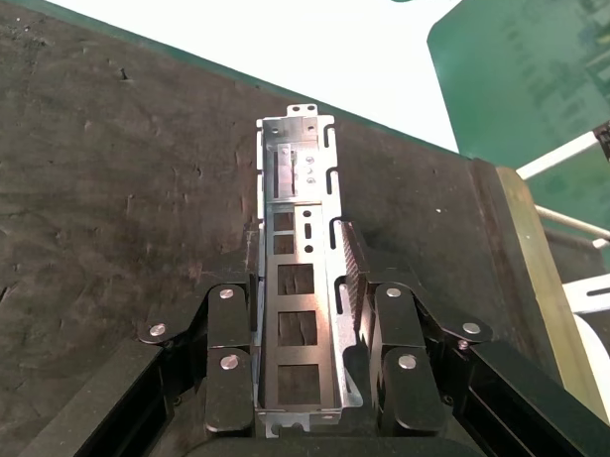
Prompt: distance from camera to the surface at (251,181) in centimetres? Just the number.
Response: 19.8

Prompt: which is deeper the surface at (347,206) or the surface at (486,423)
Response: surface at (347,206)

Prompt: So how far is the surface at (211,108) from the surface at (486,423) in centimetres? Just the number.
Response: 16.4

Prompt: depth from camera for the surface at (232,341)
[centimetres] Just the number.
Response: 10.0

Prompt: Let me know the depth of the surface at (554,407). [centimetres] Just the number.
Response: 8.6

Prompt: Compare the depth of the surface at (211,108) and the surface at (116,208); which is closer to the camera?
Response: surface at (116,208)

